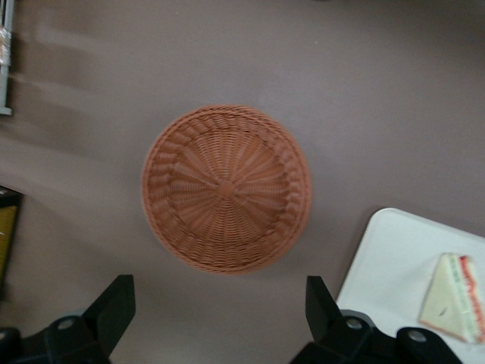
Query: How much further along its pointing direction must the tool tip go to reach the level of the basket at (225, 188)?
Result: 0.380 m
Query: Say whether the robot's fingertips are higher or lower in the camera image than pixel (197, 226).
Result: lower
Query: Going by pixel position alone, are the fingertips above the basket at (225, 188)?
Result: no
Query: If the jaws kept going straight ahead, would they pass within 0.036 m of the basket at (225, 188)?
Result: yes
